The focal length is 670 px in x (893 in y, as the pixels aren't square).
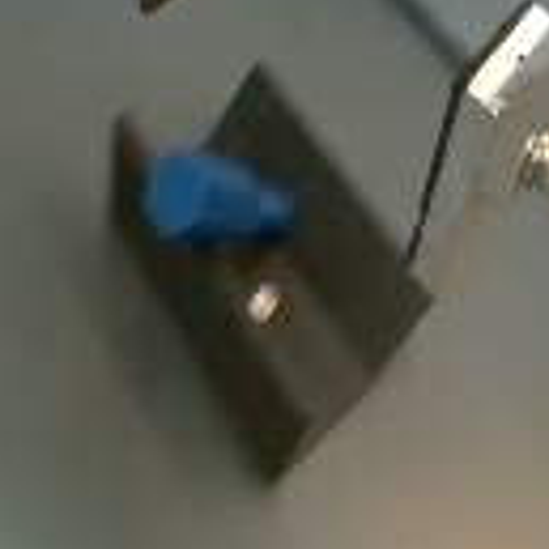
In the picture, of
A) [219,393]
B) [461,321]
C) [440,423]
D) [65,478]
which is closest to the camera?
[65,478]

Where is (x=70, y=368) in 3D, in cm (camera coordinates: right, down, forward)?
(-8.3, 2.9, 27.0)

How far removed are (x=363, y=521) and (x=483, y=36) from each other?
0.25 m

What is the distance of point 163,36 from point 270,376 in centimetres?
18.8

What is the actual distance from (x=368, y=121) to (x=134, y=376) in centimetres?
17.9

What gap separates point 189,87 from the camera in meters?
0.35

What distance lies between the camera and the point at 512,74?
0.10m

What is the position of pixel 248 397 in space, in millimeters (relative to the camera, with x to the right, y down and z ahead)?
(-10, 36, 260)

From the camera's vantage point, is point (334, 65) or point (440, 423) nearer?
point (440, 423)

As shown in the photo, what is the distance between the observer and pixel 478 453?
0.30 meters

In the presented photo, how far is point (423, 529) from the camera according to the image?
0.28 m

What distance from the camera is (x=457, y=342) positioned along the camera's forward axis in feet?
1.07

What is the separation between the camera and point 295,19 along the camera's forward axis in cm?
40.1

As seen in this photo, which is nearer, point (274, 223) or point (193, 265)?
point (193, 265)

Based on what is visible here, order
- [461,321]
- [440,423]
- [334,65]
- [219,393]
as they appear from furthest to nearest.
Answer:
[334,65] → [461,321] → [440,423] → [219,393]

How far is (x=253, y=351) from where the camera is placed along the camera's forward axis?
0.804 feet

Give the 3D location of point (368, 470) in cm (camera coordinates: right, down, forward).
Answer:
(3.9, 6.1, 28.5)

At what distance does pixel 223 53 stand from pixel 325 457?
183mm

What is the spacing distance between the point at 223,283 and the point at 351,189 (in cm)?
8.1

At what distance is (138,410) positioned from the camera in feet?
0.89

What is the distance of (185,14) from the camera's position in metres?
0.38

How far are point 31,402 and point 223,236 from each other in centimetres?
9.1
